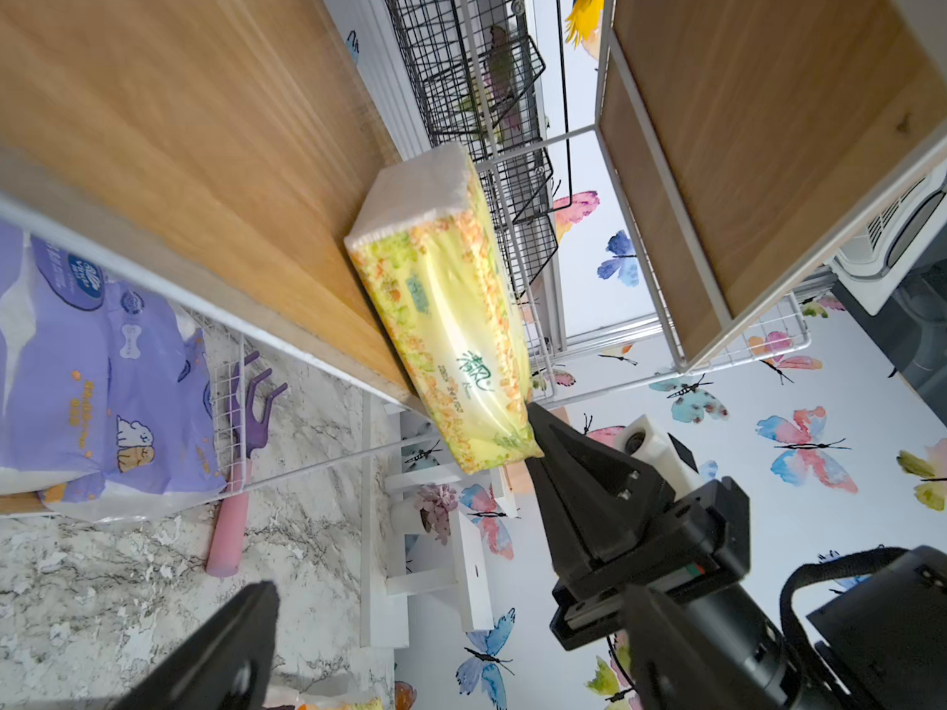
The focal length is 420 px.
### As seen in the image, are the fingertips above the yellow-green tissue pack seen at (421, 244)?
No

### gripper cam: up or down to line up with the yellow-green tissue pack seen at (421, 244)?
Up

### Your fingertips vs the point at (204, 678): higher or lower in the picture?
Higher

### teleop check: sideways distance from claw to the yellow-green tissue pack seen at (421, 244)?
9 millimetres left

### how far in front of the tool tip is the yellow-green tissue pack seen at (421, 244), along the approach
77 millimetres

